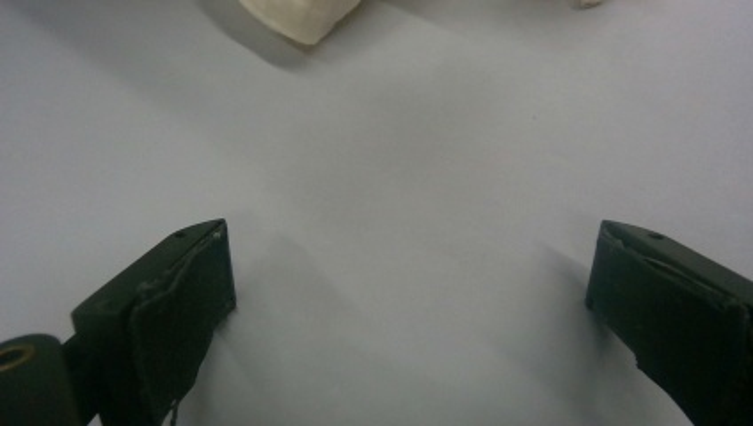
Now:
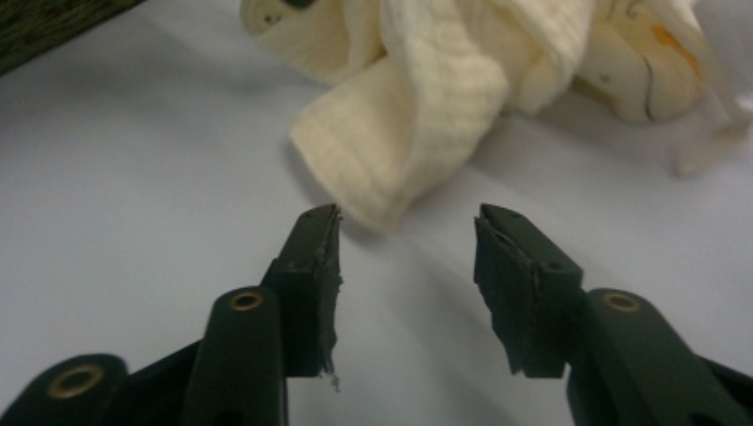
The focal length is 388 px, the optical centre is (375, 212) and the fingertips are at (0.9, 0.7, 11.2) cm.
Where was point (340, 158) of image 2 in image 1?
out of view
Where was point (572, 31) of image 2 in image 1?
out of view
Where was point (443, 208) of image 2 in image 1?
[367, 37]
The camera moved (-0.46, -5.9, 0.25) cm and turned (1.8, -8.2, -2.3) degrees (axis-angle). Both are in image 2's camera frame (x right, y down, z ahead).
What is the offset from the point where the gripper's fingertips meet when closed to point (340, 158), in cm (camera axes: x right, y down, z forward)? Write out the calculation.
Match in image 1: out of view, so can't triangulate
Depth ≈ 11.9 cm
Right of the camera = (x - centre x) * depth / focal length = (340 - 375) * 11.9 / 388 = -1.1 cm
Down from the camera = (y - centre y) * depth / focal length = (158 - 212) * 11.9 / 388 = -1.7 cm
Offset = (right, down, depth) - fingertips = (-1.1, -1.7, 11.9) - (0.9, 0.7, 11.2) = (-2.0, -2.4, 0.7) cm
If I closed now, would that point be between the fingertips? no
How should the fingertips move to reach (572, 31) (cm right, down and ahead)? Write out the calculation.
Match in image 1: out of view, so can't triangulate
Depth ≈ 11.6 cm
Right of the camera = (x - centre x) * depth / focal length = (572 - 375) * 11.6 / 388 = 5.9 cm
Down from the camera = (y - centre y) * depth / focal length = (31 - 212) * 11.6 / 388 = -5.4 cm
Offset = (right, down, depth) - fingertips = (5.9, -5.4, 11.6) - (0.9, 0.7, 11.2) = (5.0, -6.1, 0.4) cm
If I closed now, would that point be between the fingertips? no
